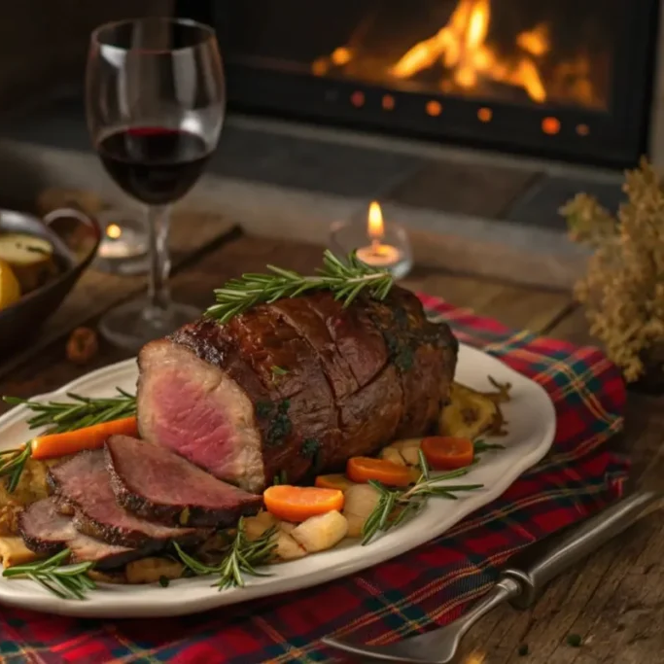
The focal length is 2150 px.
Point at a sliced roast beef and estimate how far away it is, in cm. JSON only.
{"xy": [297, 385], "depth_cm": 126.0}
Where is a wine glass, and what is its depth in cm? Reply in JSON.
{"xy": [153, 140], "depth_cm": 147.6}
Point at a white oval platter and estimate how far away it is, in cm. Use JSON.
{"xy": [199, 594], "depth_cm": 118.3}
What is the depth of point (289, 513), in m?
1.241
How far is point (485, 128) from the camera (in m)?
1.861
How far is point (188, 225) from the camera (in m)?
1.796
